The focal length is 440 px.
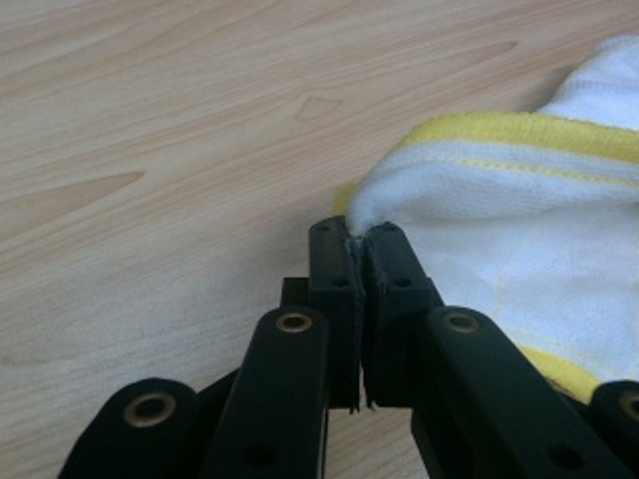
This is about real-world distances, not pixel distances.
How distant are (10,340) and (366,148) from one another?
138mm

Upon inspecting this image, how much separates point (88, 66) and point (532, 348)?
0.656ft

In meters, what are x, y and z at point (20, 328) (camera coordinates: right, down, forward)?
(-0.094, 0.028, 0.133)

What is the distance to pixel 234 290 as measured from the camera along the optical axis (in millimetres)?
142

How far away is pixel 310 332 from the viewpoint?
0.230ft

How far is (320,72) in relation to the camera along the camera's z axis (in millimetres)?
189

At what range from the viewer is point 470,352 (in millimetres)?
64

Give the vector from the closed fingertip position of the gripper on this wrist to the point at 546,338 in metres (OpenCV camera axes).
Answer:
(0.053, 0.019, 0.002)

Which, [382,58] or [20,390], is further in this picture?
[382,58]

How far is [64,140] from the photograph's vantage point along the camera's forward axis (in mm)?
167

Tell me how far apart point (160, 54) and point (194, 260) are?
0.338ft

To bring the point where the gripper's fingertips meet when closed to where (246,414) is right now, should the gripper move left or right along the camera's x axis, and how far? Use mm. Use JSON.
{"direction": "left", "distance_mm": 17}

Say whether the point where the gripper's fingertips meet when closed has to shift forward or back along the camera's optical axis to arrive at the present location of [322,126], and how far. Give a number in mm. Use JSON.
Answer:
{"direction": "forward", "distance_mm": 61}

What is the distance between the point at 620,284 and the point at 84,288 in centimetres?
16.4

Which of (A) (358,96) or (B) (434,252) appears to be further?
(A) (358,96)

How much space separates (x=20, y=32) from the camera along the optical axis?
193 millimetres

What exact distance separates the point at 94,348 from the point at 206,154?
79 mm

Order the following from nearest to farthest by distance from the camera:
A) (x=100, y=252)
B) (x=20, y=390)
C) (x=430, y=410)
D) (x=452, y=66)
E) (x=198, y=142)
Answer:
(x=430, y=410) → (x=20, y=390) → (x=100, y=252) → (x=198, y=142) → (x=452, y=66)

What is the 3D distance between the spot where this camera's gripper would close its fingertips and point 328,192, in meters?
0.054

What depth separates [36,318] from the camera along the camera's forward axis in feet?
0.442

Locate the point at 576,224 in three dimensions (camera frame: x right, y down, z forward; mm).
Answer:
(77, -5, 131)

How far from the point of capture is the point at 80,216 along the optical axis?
0.498 feet

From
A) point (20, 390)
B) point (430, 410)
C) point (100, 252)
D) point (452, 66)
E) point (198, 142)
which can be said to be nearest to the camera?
point (430, 410)

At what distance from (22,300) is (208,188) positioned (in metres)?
0.070

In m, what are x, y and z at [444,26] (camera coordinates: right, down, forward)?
(0.059, -0.101, 0.206)

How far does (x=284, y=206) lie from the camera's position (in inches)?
6.19

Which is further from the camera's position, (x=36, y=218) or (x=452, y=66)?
(x=452, y=66)
